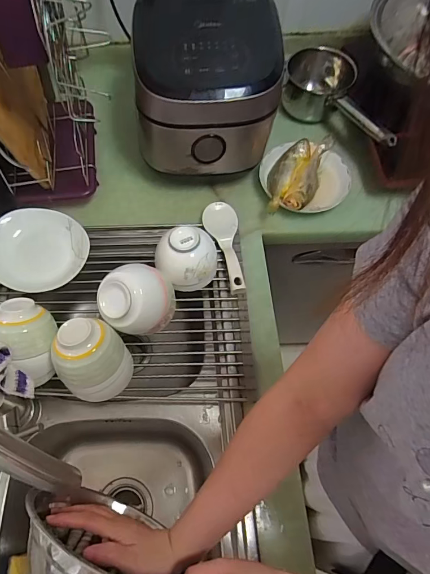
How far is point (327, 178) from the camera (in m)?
0.732
